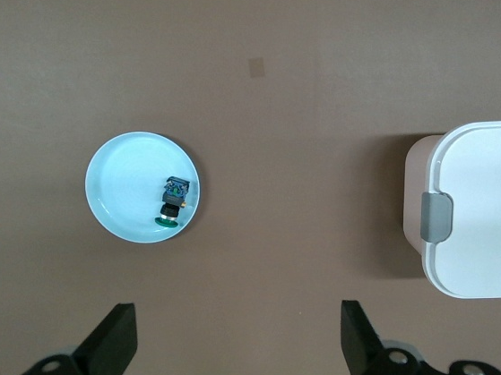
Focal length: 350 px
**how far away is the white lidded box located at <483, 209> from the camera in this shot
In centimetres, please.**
Approximately 43.6 centimetres

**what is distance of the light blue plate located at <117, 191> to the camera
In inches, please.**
Approximately 22.7 inches

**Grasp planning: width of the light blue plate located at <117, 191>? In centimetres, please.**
Approximately 18.6 centimetres

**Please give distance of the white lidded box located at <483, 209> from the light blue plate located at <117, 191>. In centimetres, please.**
Approximately 54.0 centimetres

